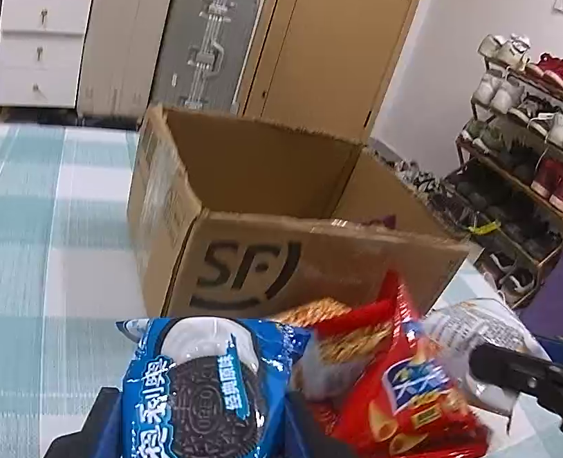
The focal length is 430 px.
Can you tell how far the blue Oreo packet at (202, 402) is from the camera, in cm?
10.8

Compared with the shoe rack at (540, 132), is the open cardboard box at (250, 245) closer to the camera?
yes

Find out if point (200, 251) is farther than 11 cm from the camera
yes

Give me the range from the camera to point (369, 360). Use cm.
20.0

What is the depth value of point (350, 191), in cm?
41.9

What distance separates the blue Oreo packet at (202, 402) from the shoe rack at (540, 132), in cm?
183.1

